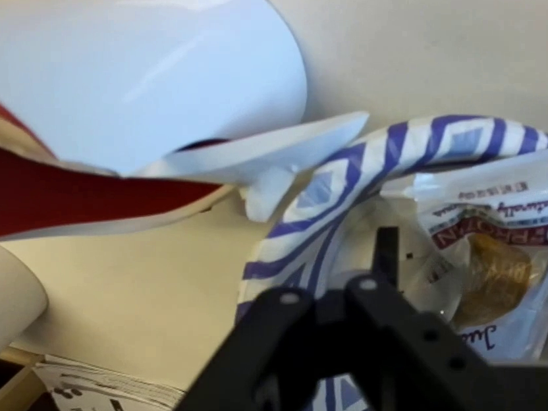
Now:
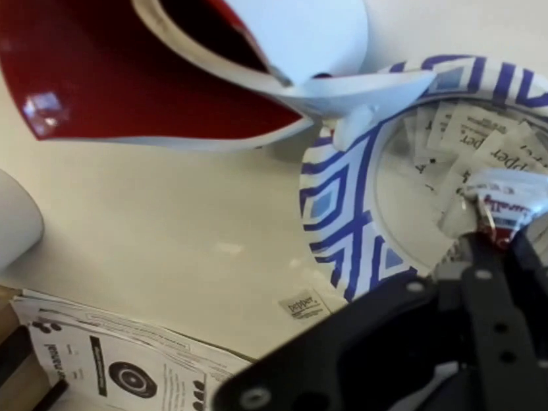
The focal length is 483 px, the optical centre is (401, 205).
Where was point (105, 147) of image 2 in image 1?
hidden
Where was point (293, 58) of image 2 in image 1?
[121, 146]
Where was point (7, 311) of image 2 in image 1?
[31, 378]
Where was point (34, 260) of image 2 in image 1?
[47, 327]
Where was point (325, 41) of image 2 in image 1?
[201, 104]
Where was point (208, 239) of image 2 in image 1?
[196, 301]
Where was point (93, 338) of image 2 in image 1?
[113, 401]
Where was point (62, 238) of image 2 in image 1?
[66, 306]
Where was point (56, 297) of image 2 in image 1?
[76, 361]
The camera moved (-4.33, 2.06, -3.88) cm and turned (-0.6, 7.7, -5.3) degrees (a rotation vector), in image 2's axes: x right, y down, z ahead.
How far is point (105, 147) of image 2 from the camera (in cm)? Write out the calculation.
Match in image 1: hidden, so can't triangulate
Estimated depth ≈ 29.3 cm
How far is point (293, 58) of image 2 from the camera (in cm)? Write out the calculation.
Match in image 1: (121, 146)
Lens distortion: small
Without the rotation = (121, 146) rotated by (0.6, -7.7, 5.3) degrees = (34, 104)
Shift in x = 34 - 293 = -259 px
Pixels from centre = 34 - 401 = -367 px
Depth = (focal length * move right - pixels from centre * move ahead) / shift = (483 * (-4.33) - (-367) * (-3.88)) / (-259) = (-2091.39 - 1423.96) / (-259) = -3515.35 / (-259) = 13.6 cm
